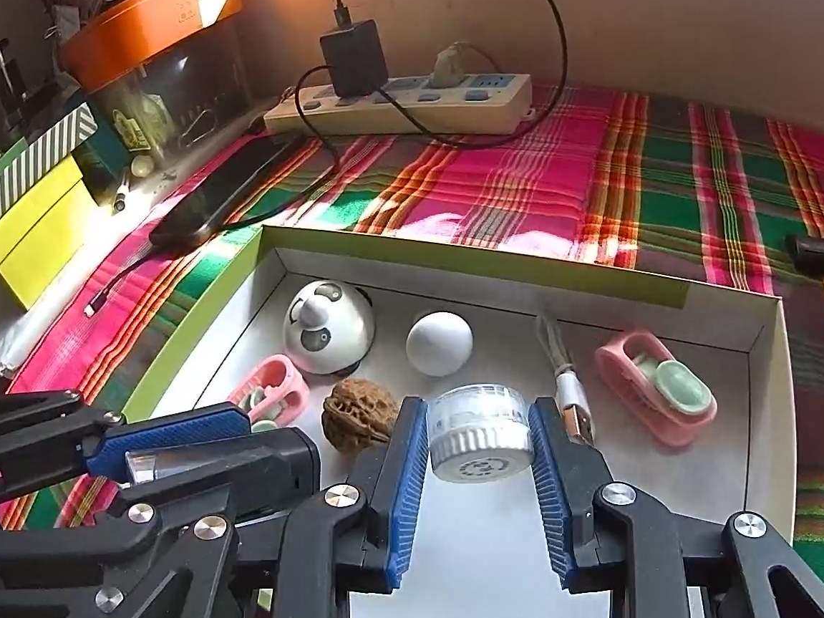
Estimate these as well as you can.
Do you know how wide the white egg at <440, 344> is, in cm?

2.4 cm.

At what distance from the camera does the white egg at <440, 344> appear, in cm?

16.2 cm.

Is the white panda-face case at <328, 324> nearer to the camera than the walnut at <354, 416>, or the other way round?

The walnut.

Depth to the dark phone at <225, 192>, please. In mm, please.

299 mm.

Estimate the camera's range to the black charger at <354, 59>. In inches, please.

13.1 in.

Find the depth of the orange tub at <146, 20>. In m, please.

0.288 m.

